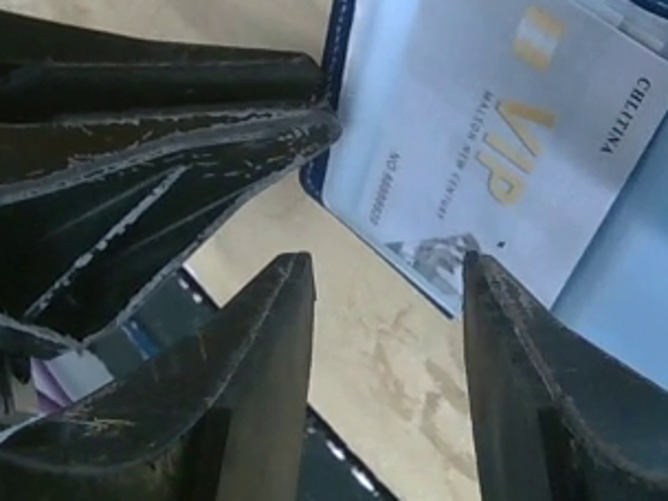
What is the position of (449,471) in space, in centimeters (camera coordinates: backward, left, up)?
(-26.2, -3.5, -6.5)

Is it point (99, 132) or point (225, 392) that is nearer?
point (225, 392)

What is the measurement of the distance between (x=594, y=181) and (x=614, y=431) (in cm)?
9.5

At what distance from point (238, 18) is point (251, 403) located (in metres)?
0.172

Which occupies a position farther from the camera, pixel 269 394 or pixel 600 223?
pixel 600 223

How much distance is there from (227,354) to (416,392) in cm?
16.5

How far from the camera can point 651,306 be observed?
16.4cm

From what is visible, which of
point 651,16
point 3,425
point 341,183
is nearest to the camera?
point 651,16

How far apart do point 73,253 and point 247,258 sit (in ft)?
0.369

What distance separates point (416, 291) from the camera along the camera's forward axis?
0.773 ft

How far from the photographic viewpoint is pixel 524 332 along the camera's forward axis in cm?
10.3

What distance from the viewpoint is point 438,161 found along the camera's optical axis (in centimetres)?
18.8

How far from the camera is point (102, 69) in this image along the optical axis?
0.178 meters

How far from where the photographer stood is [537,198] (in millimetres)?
173

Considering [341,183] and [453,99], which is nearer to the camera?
[453,99]

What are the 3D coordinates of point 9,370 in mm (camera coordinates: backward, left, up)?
(-200, 72, -26)

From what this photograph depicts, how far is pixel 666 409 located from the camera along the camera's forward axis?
0.261 feet

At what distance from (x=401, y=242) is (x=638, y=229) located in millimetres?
68

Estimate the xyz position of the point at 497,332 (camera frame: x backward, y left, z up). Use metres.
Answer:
(-0.105, -0.020, -0.010)

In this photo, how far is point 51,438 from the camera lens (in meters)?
0.074

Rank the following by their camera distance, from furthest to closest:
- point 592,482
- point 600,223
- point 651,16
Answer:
1. point 600,223
2. point 651,16
3. point 592,482

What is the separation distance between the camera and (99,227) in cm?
18.7
